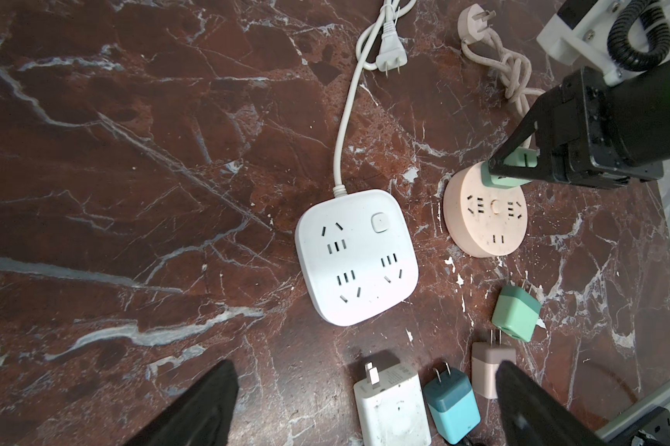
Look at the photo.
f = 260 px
Prompt: Which sideways nudge to the round pink power strip at column 486, row 217 is the risky one with the white square power strip at column 354, row 245 nearby, left or right from the camera's view?
A) right
B) left
Response: B

Prompt: A hand sweeping in sideways from the right side of the frame would come level with which one first, the white square power strip at column 354, row 245 or the round pink power strip at column 486, row 217?
A) the round pink power strip
B) the white square power strip
Response: A

Prompt: For the blue plug at column 450, row 395 to come late in a sideways sweep across the picture, which side should the sweep start on, left or right?
A) right
B) left
Response: B

